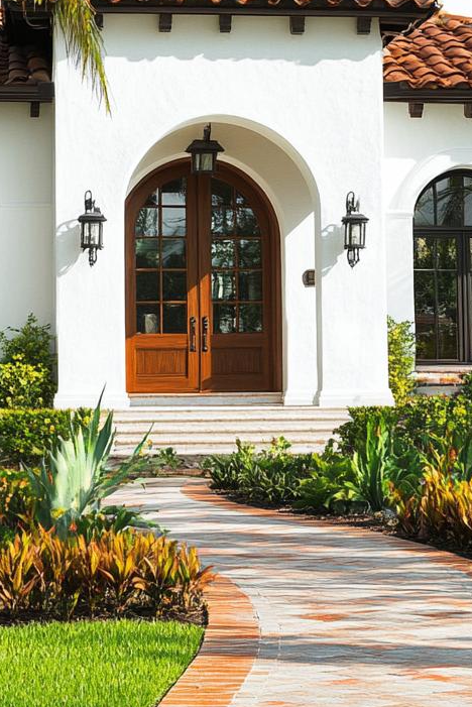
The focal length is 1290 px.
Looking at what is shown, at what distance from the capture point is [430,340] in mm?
17057

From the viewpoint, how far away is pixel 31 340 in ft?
50.9

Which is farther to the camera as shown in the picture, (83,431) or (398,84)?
(398,84)

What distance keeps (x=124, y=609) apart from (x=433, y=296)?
1074 cm

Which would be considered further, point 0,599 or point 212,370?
point 212,370

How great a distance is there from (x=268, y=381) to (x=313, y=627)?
414 inches

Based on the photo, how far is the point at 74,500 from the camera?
316 inches

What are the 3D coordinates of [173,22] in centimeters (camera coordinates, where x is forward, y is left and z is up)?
(1513, 74, 393)

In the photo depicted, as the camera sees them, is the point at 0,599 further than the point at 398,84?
No

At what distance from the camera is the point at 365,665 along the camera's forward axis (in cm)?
580

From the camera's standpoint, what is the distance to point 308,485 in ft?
35.0

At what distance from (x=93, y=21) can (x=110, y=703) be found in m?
9.31

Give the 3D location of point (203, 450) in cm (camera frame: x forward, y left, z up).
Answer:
(1450, 36, -107)

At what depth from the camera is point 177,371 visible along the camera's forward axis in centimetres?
1692

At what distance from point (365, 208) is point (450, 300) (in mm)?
2330

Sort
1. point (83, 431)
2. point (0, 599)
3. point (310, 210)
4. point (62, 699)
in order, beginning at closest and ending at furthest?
point (62, 699) < point (0, 599) < point (83, 431) < point (310, 210)

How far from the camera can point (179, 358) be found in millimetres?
16919

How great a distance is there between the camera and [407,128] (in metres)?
16.8

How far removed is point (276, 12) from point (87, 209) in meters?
3.22

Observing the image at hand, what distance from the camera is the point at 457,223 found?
56.1 ft

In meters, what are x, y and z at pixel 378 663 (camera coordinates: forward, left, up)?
(5.84, -0.64, -1.37)

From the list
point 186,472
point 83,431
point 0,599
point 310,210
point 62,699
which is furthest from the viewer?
point 310,210

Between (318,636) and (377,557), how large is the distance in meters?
2.27
